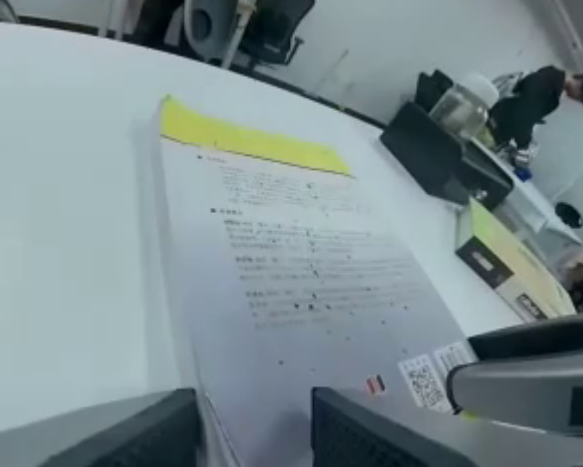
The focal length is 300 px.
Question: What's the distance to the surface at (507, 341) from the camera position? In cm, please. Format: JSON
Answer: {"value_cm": 17.7}

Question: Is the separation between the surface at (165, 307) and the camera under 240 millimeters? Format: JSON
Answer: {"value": true}

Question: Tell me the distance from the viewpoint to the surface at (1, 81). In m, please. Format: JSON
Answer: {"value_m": 0.169}

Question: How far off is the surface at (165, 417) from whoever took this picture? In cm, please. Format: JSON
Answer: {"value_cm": 7.2}

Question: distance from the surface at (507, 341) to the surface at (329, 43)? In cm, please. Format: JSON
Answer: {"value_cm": 353.0}

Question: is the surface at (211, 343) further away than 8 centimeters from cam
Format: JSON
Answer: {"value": true}

